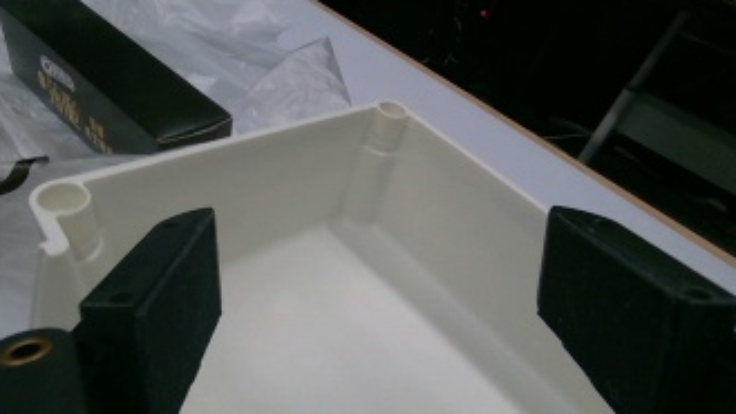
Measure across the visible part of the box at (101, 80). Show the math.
True size ≈ 6.6 cm
Edge pixels: (69, 124), (132, 40)
Size in pixels = √((132 − 69)² + (124 − 40)²) = 105 px
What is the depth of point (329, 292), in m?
0.267
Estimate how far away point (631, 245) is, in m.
0.080
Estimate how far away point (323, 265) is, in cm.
28.1
